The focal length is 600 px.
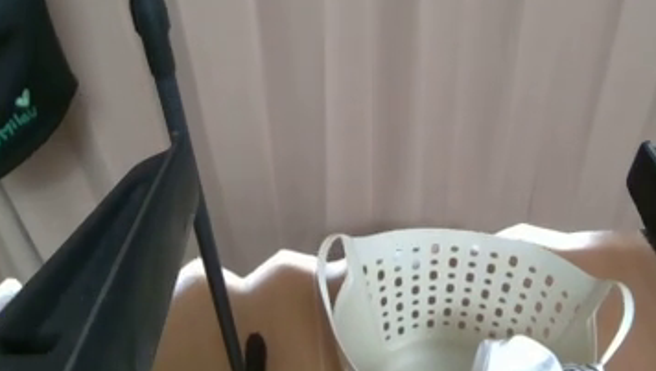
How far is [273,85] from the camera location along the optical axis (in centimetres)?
111.1

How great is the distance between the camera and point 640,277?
1367 mm

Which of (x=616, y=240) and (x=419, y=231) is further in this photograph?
(x=616, y=240)

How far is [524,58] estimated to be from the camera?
111.2 centimetres

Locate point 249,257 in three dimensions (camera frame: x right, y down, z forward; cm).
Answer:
(-17.4, 16.4, 137.1)

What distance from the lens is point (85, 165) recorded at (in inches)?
48.07

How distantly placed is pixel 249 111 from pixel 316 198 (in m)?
0.255

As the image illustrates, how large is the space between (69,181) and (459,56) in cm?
81.4

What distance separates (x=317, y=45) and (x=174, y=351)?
27.57 inches

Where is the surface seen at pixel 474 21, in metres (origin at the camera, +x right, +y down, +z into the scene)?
(0.264, -0.293, 1.050)

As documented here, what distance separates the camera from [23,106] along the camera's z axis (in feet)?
2.376

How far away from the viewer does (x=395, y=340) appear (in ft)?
3.844

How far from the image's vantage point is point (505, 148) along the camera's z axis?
1.249 m

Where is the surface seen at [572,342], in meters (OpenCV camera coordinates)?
(0.397, 0.254, 0.932)

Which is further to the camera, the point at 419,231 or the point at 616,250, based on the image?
the point at 616,250

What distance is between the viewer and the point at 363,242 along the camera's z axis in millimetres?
1018

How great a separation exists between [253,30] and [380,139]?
0.338 metres

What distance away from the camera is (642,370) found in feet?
3.841

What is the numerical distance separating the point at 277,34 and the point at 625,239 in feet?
3.354

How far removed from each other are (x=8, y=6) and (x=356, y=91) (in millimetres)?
613
